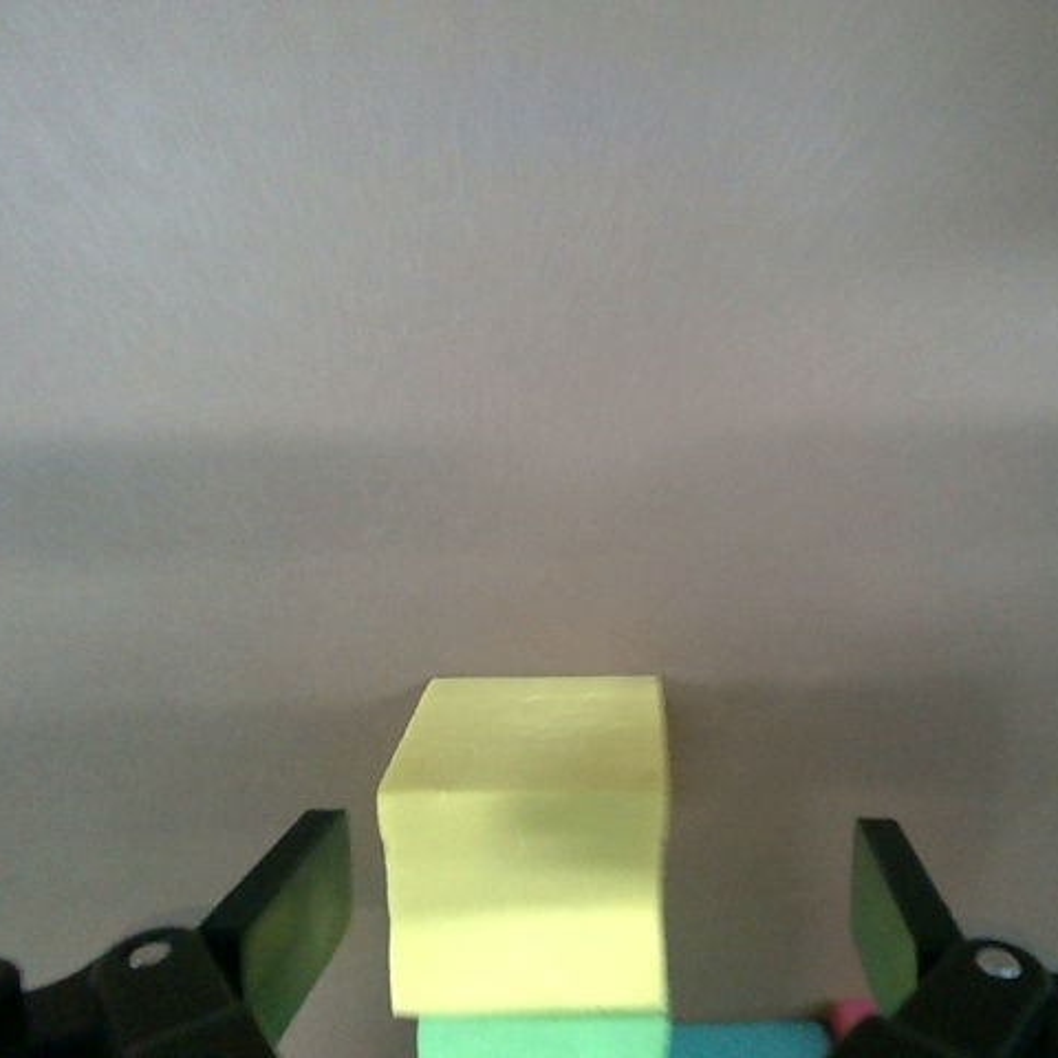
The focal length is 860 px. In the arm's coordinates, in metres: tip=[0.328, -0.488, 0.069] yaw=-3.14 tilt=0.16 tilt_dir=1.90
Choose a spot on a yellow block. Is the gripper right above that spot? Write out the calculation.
Yellow block: pixel (525, 787)
Where the gripper would land: (604, 806)
Gap right in the image ~ -0.017 m
Gap up in the image ~ 0.004 m
Image right, in the arm's axes = (cos(yaw), sin(yaw)) = (cos(-3.14), sin(-3.14)) = (-1.000, -0.002)
Image up, in the arm's axes = (-sin(yaw), cos(yaw)) = (0.002, -1.000)
Move = gap right * image right + gap up * image up = -0.017 * (-1.000, -0.002) + 0.004 * (0.002, -1.000) = (0.017, -0.004) m
Goal = tip + move = (0.328, -0.488) + (0.017, -0.004) = (0.345, -0.492) m
Length of the move = sqrt(0.017**2 + (-0.004)**2) = 0.017 m
Lined up (within 0.02 m)? 0.017 < 0.02, so yes
